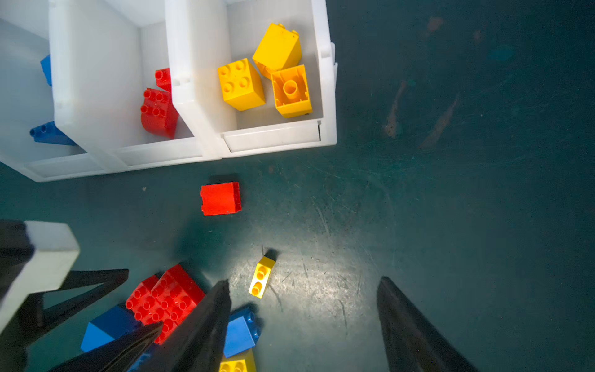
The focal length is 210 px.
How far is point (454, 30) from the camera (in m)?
0.211
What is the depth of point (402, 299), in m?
0.078
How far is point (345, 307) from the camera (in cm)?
22.4
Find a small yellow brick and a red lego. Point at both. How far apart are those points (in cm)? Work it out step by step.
Small yellow brick: at (242, 92), depth: about 20.1 cm
Red lego: at (222, 202), depth: about 23.1 cm
Difference in the image plane: about 10.7 cm
Depth difference = 23.1 - 20.1 = 3.0 cm
Total distance = sqrt(difference in the image plane^2 + depth difference^2) = sqrt(10.7^2 + 3.0^2) = 11.1 cm
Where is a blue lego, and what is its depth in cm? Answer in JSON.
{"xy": [242, 336], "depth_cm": 22.5}
